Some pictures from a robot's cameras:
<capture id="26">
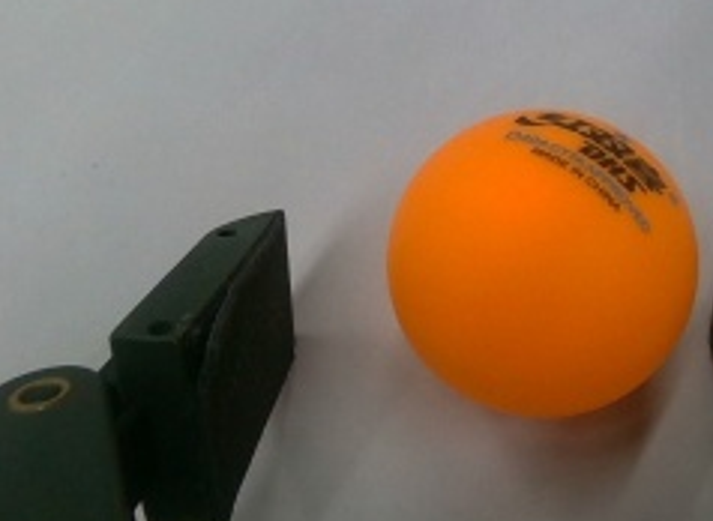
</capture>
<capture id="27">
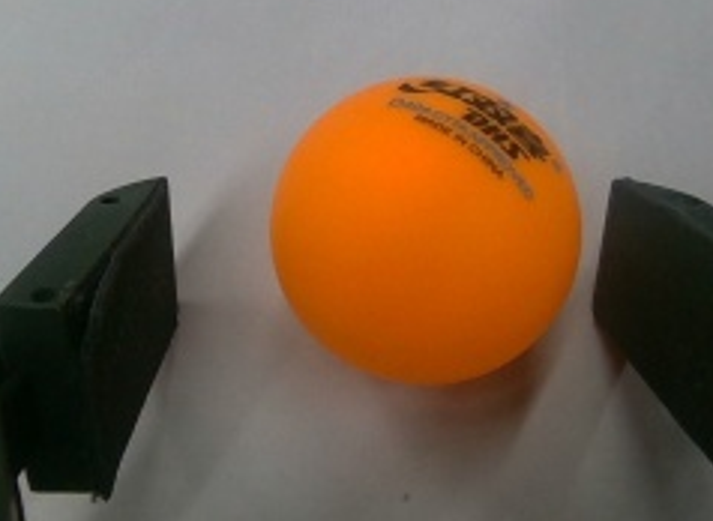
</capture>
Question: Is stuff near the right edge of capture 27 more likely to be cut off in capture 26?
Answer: Yes

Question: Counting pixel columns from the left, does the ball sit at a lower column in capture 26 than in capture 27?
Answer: No

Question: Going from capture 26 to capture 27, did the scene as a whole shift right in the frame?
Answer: No

